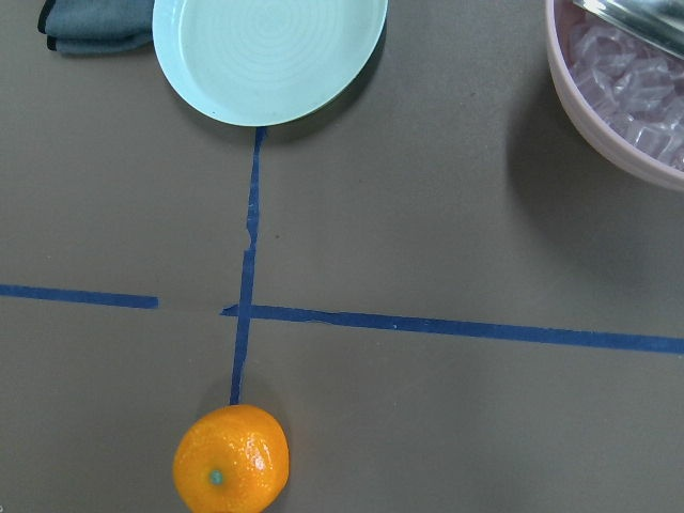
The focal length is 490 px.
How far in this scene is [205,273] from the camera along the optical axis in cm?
38.1

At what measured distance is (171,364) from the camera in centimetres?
38.0

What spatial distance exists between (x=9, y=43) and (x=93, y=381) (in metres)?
0.31

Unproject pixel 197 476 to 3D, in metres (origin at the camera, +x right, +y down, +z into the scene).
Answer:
(-0.092, 0.139, 0.309)

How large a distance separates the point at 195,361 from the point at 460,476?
208 millimetres

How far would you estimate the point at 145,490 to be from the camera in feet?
1.23

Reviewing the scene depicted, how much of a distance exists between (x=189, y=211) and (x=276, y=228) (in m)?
0.07

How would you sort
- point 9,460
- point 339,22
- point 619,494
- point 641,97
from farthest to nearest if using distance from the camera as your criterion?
point 9,460
point 339,22
point 619,494
point 641,97

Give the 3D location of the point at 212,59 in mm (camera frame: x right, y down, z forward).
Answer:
(-104, -155, 393)

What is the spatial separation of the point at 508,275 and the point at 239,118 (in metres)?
0.23

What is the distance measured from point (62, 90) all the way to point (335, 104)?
24.3 cm

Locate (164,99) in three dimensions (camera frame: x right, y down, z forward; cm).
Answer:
(-14.6, -12.7, 40.4)

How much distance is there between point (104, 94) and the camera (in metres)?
0.42

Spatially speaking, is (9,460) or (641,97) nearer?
(641,97)

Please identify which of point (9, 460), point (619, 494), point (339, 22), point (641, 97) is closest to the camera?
point (641, 97)

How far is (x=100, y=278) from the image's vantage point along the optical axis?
40.0 cm

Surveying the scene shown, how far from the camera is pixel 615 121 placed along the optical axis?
0.929ft

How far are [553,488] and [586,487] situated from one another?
0.79 inches

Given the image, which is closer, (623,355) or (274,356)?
(623,355)

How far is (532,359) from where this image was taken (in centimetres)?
32.8

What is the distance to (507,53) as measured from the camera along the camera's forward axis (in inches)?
13.78

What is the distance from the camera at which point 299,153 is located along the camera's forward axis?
37.5 centimetres

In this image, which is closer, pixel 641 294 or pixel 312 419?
pixel 641 294
